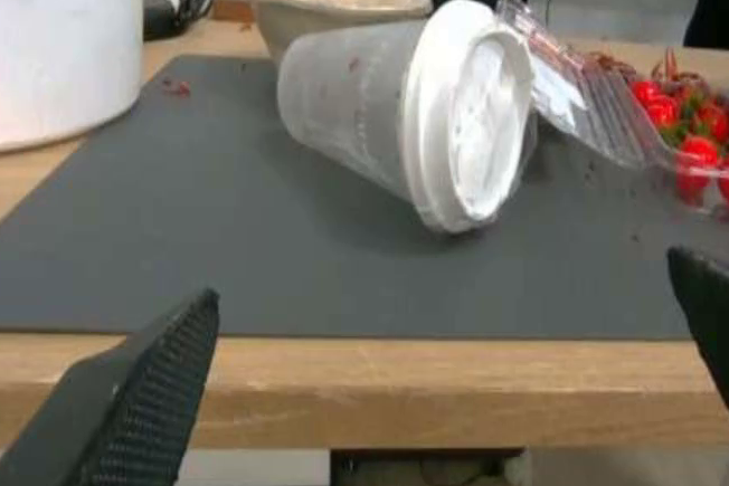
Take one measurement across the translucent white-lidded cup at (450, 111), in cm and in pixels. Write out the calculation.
Physical size ≈ 12.6 cm
Opposite edges: (330, 32), (519, 157)
Apparent size = √((519 − 330)² + (157 − 32)²) = 227 px
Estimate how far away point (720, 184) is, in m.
0.323
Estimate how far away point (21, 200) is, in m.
0.303
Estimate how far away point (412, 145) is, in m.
0.248
